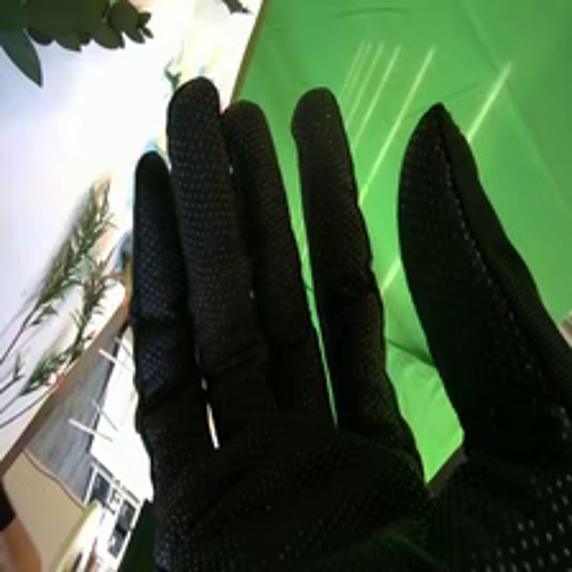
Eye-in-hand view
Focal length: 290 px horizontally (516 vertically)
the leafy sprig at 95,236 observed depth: 27 cm
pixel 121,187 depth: 28 cm
